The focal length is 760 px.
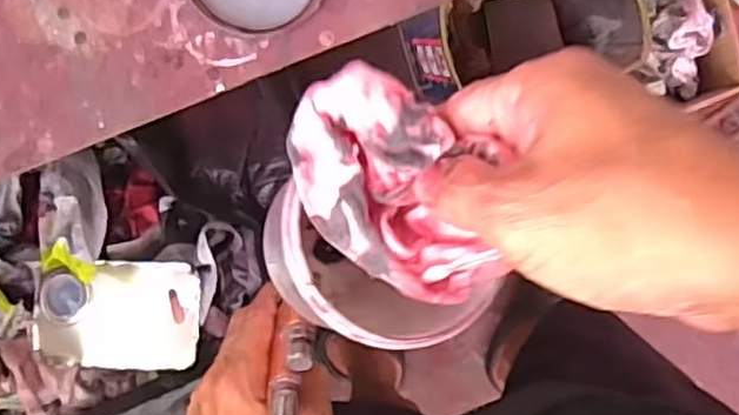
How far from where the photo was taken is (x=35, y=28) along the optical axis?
56.1cm

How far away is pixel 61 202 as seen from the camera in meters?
0.702

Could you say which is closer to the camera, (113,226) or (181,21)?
(181,21)

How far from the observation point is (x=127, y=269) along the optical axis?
0.729 metres

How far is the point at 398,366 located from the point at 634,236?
1.073m

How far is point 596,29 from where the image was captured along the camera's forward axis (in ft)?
2.369

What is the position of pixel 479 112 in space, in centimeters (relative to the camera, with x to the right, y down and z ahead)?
(4.0, -3.4, 27.4)

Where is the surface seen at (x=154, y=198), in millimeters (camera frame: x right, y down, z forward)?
(-215, -10, 771)

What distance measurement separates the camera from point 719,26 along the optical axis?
1.025 meters

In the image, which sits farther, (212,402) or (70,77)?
(70,77)

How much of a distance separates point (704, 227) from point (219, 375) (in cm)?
32.1

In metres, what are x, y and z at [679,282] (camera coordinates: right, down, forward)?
(0.084, 0.021, 0.206)

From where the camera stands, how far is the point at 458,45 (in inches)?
29.30

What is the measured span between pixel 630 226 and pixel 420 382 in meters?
1.095

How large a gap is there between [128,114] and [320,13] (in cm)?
16.2

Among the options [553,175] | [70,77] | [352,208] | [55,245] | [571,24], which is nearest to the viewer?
[553,175]

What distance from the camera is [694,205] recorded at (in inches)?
7.81

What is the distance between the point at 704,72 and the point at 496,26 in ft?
1.515

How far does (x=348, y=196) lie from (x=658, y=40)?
0.879m

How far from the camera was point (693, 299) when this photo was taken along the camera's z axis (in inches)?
8.20

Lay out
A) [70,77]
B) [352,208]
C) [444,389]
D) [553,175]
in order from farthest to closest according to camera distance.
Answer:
[444,389] > [70,77] > [352,208] > [553,175]

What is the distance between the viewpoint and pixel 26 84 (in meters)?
0.559

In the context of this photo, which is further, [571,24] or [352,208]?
[571,24]
